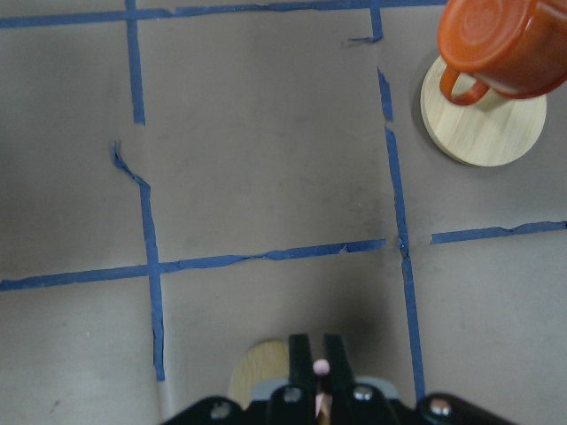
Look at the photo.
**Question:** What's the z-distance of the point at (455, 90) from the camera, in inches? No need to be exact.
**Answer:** 13 inches

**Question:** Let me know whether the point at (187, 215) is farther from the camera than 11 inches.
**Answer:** Yes

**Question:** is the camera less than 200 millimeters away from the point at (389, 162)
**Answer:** No

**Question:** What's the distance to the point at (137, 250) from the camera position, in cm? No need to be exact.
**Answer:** 37 centimeters

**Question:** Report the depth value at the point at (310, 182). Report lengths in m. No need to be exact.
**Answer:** 0.39 meters

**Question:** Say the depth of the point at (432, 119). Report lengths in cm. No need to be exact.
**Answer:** 39 centimeters

